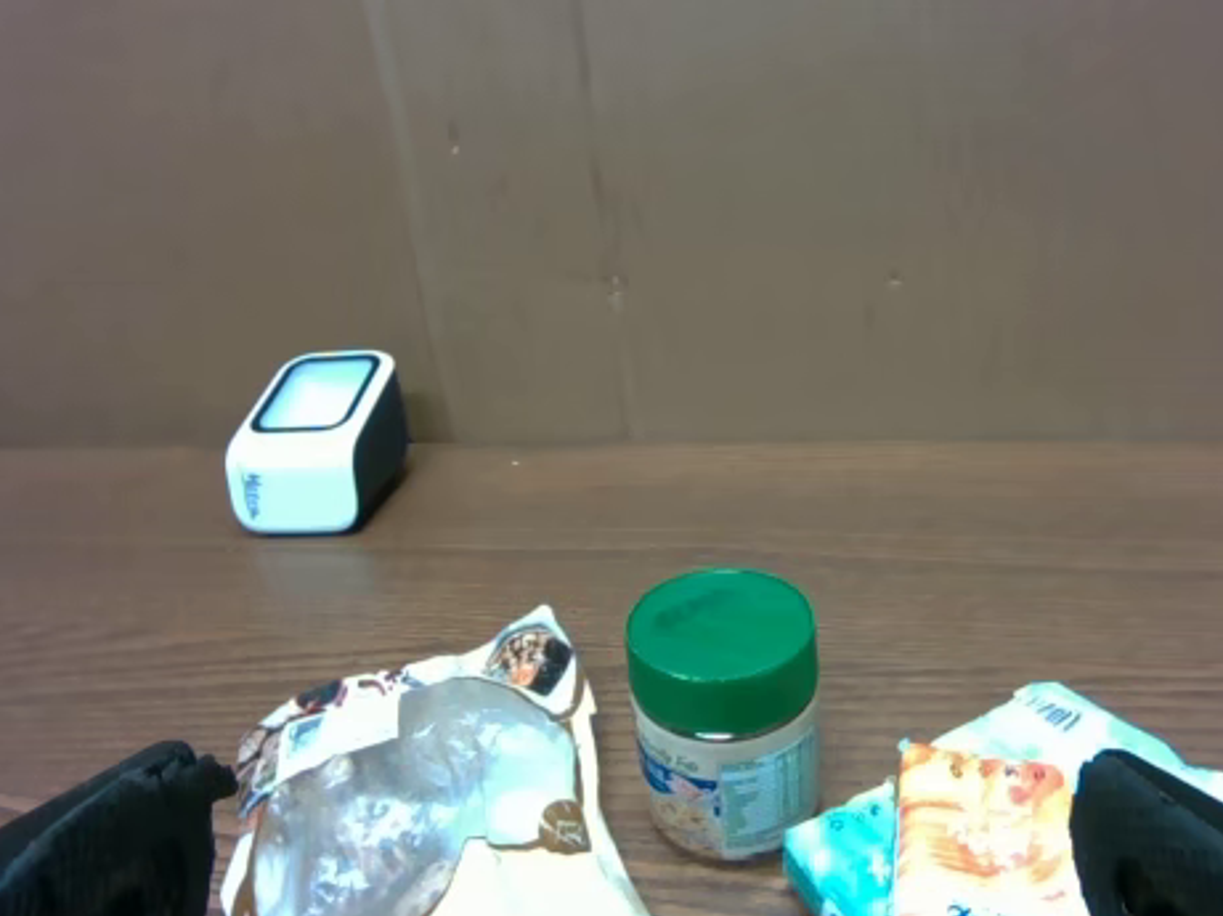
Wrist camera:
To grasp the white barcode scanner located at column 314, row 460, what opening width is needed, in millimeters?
116 mm
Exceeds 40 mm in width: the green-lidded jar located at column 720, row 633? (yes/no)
yes
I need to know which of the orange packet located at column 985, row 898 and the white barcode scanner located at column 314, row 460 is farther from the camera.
the white barcode scanner
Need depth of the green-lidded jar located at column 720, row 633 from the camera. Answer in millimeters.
292 mm
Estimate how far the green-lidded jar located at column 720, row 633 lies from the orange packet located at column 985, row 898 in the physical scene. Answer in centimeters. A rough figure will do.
11 cm
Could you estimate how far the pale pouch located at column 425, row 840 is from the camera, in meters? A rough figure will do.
0.29 m
